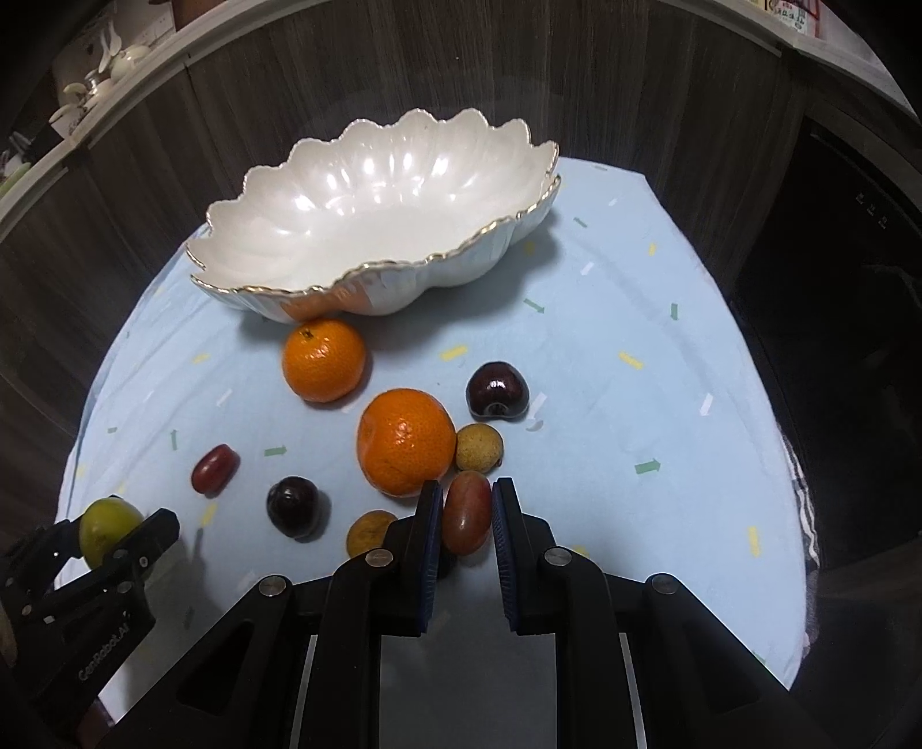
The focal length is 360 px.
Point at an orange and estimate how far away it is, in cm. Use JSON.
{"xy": [404, 446], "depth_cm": 13.4}
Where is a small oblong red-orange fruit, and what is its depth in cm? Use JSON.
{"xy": [468, 508], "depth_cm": 12.0}
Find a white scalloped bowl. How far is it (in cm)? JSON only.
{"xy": [379, 214], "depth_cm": 28.5}
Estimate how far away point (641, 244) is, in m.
0.23
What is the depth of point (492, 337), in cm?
20.1
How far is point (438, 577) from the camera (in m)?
0.14
